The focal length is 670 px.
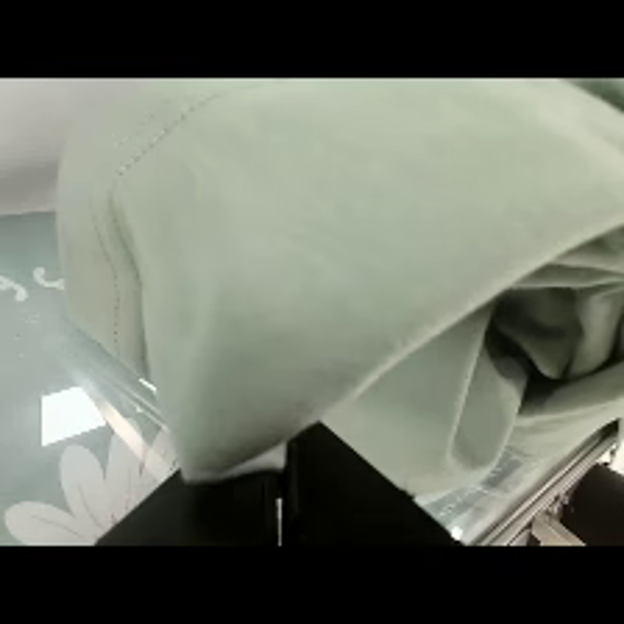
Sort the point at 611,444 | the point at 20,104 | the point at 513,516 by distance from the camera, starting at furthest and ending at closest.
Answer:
the point at 611,444 → the point at 513,516 → the point at 20,104

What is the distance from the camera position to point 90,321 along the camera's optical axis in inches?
7.41

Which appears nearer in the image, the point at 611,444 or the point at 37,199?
the point at 37,199

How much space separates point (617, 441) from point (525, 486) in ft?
0.697

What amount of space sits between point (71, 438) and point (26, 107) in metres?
0.098

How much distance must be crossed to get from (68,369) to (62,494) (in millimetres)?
44

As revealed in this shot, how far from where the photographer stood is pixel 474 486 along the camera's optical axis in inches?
19.28

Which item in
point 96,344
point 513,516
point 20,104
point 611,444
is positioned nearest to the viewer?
point 20,104

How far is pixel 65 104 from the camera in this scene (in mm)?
166

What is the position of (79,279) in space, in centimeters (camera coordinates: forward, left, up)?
(18.1, 5.7, 1.2)

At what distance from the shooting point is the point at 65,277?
0.598 ft

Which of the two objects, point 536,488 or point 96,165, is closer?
point 96,165

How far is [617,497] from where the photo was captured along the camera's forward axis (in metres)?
0.636

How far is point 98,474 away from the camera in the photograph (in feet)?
0.717

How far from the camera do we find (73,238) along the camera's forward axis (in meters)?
0.175

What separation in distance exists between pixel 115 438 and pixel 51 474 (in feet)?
0.076

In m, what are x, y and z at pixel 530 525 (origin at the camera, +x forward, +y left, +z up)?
(0.611, -0.219, -0.185)

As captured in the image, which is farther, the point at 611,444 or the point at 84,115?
the point at 611,444

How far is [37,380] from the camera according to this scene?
7.45 inches

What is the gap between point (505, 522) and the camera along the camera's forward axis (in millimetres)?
569

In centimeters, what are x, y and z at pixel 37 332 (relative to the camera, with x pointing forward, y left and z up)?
(18.4, 7.0, -0.3)

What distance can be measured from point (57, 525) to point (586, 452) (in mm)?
611

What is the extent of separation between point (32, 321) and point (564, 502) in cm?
59.5
